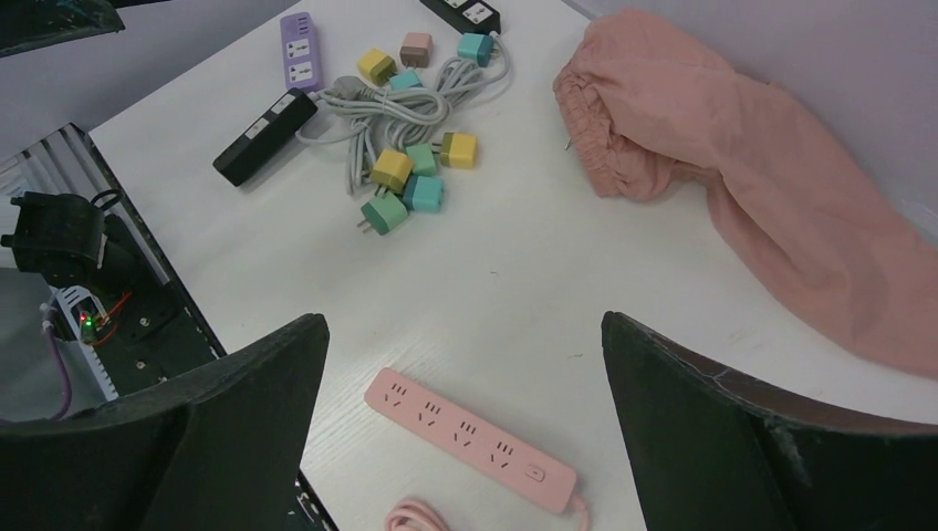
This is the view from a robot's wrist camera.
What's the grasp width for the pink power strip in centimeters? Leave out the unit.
4.2
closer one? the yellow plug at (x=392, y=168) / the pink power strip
pink power strip
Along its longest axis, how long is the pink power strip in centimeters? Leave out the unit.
22.8
